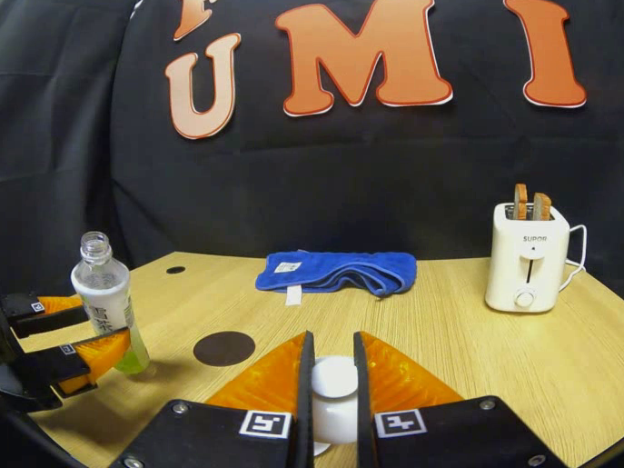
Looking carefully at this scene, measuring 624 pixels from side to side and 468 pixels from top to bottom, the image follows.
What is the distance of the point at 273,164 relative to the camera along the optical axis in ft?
2.21

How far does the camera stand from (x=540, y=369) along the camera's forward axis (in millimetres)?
226

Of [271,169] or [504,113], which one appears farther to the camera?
[271,169]

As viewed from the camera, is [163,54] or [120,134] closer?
[163,54]

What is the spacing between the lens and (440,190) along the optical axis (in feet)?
1.80

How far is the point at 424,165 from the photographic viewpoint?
0.54 m

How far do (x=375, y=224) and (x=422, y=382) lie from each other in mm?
557

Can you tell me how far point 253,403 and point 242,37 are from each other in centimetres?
83.3

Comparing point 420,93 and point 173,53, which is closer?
point 420,93

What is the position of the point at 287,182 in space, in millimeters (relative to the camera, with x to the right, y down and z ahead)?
(-59, -139, 679)

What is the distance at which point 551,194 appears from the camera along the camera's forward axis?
1.443ft

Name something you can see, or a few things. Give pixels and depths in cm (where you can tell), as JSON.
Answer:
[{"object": "folded blue cloth", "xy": [336, 272], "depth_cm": 57.2}, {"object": "white teacup lid", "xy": [334, 390], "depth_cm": 10.9}, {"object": "cream toaster", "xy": [525, 258], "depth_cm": 32.2}, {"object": "coaster", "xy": [224, 348], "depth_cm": 39.8}, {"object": "wooden table", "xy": [563, 372]}]

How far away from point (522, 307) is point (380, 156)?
428 mm

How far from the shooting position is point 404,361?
0.380ft

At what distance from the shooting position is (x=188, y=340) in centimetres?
42.0

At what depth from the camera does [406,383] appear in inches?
3.86

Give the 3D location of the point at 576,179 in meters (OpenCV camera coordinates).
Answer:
(0.536, -0.108, 0.395)

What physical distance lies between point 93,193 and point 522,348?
128.6 centimetres
